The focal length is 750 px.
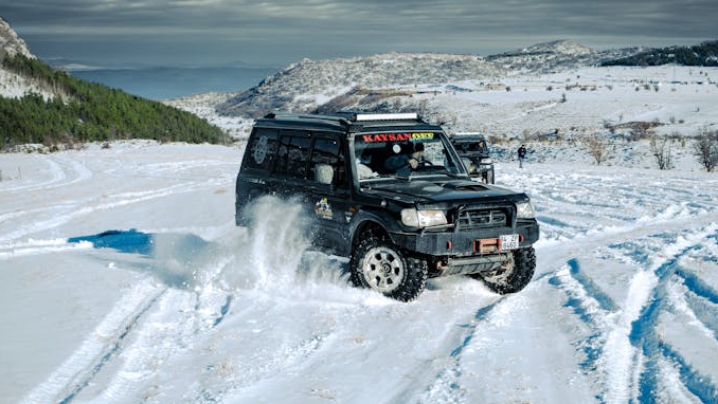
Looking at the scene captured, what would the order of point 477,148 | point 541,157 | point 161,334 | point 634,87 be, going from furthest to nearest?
point 634,87 > point 541,157 > point 477,148 > point 161,334

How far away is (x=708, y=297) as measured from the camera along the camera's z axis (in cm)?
782

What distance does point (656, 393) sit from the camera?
204 inches

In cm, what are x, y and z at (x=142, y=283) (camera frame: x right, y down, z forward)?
(-256, 97, 886)

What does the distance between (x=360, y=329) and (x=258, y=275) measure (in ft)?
7.71

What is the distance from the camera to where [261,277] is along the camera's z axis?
8.91 m

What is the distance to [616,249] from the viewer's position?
1096 centimetres

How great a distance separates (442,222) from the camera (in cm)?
767

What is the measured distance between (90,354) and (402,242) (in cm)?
314

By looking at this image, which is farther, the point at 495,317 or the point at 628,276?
the point at 628,276

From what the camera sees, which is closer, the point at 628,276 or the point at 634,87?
the point at 628,276

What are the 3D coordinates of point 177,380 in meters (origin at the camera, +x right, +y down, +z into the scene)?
(-1.36, 1.33, 5.59)

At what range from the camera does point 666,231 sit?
12.6m

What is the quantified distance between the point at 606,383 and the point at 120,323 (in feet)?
14.7

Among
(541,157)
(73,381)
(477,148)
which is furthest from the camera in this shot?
(541,157)

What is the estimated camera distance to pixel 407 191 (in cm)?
817

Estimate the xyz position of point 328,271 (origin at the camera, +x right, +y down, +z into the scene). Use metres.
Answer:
(-0.37, 0.86, 9.24)

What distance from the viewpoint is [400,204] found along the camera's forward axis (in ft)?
25.4

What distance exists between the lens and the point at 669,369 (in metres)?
5.66

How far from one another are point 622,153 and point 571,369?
30.3 metres

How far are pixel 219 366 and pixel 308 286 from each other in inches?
107

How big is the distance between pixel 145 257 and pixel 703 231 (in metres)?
9.04
